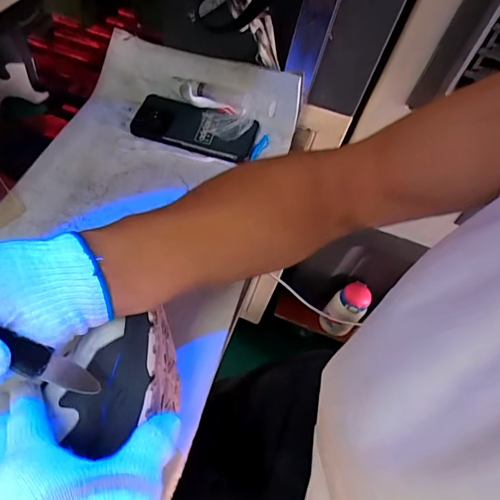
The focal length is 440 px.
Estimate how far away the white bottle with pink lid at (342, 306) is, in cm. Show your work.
Edges: (367, 285), (325, 332)
Physical size ≈ 15.6 cm
Size in pixels = √((367 − 325)² + (332 − 285)²) = 63 px
Depth = focal length × physical size ÷ size in pixels = 440 × 15.6 ÷ 63 = 109.0 cm
